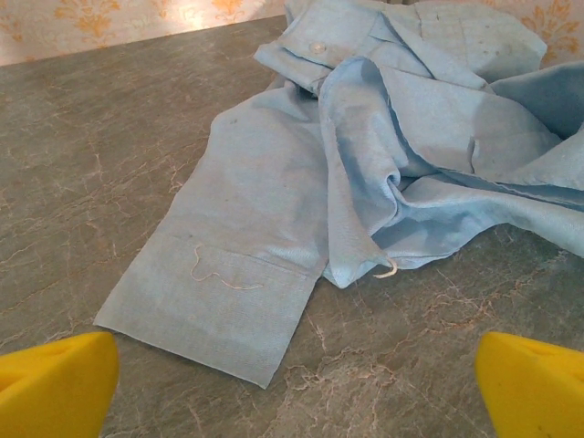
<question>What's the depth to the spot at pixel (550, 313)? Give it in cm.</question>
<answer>Close to 16.8 centimeters.</answer>
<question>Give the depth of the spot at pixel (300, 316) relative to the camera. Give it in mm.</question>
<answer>Roughly 168 millimeters from the viewpoint.</answer>
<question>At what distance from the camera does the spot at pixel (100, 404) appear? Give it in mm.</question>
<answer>87 millimeters from the camera.</answer>
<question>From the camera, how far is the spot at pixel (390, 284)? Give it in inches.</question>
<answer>That's 7.1 inches.</answer>
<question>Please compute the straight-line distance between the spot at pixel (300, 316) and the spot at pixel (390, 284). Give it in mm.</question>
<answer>roughly 49 millimeters</answer>
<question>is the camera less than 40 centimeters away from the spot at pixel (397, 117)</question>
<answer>Yes.</answer>
